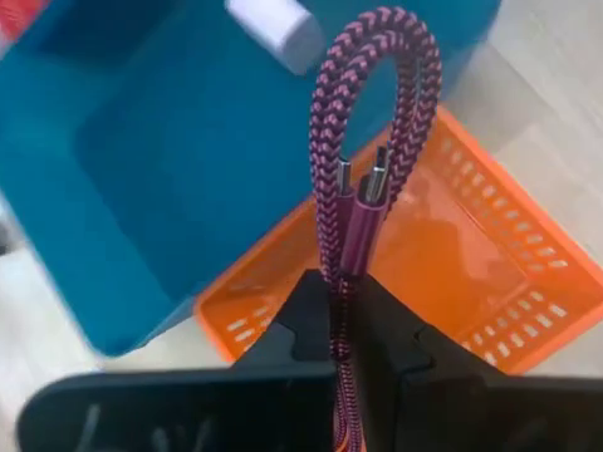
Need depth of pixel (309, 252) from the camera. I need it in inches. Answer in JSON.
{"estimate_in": 9.1}
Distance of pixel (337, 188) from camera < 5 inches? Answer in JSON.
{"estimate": true}
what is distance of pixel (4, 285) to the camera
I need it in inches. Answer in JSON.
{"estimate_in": 12.4}
